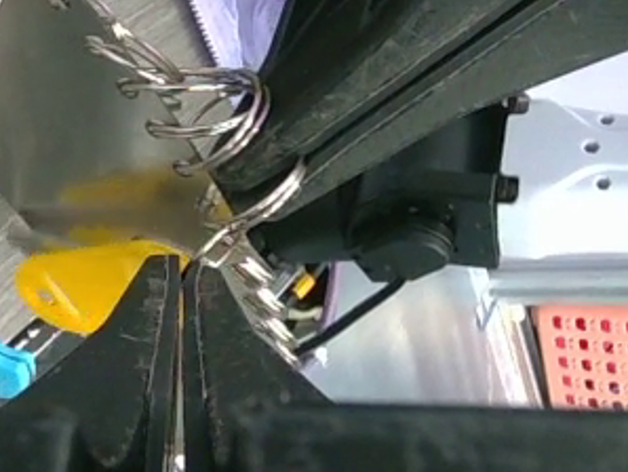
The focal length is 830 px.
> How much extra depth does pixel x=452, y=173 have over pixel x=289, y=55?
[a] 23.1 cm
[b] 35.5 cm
a
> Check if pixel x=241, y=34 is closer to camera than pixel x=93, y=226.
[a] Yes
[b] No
b
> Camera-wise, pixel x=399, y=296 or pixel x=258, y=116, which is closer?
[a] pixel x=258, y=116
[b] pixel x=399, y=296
a
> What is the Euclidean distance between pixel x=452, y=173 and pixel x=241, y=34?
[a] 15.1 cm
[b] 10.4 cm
a
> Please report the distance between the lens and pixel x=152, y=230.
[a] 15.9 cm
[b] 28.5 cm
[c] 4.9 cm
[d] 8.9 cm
a
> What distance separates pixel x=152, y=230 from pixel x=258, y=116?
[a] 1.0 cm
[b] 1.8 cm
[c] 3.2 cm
c
